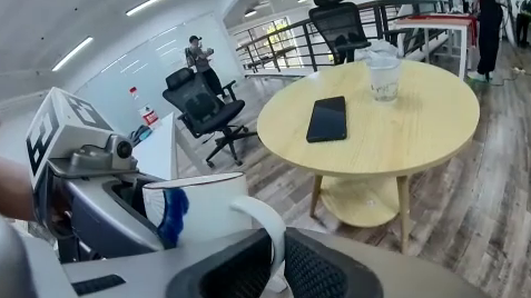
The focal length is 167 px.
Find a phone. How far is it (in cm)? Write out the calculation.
Location: (328, 118)
Edges: (309, 120), (344, 118)
Span in the image = sqrt((344 - 309)^2 + (120 - 118)^2) = 35 px
Actual span ≈ 7.7 cm
Distance = focal length * actual span / span in the image = 167 * 7.7 / 35 = 36.7 cm
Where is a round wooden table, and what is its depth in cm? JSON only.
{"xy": [371, 125], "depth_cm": 29.9}
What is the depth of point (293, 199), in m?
1.16
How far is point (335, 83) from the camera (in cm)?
51.7
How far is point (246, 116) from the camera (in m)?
2.66
